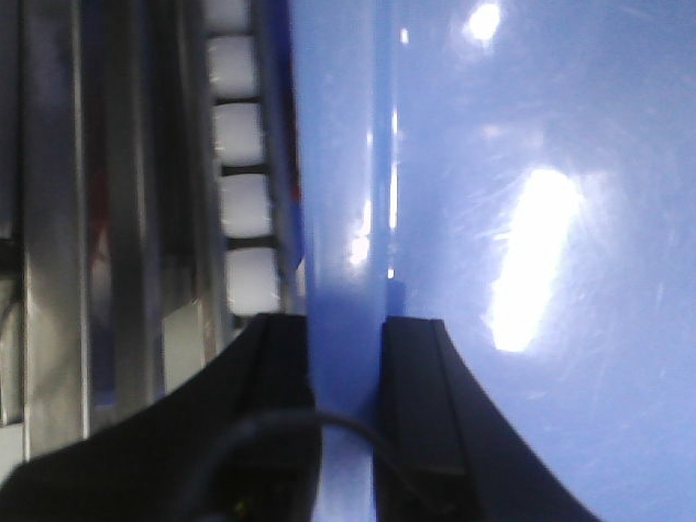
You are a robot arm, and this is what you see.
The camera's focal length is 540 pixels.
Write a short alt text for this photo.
Black gripper fingers sit on either side of a blue edge, with metal rails and white rollers to the left.
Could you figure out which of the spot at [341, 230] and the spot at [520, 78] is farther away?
the spot at [520, 78]
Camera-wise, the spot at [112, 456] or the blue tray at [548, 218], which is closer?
the spot at [112, 456]
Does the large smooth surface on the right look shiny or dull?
It looks shiny, with bright light reflecting off it.
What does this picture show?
It is a close-up of a blue plastic-looking object between two dark gripper fingers, beside metal rails and a row of white rollers.
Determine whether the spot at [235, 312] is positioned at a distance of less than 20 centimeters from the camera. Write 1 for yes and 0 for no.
0
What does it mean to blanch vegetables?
Boil them briefly, then cool them in ice water.
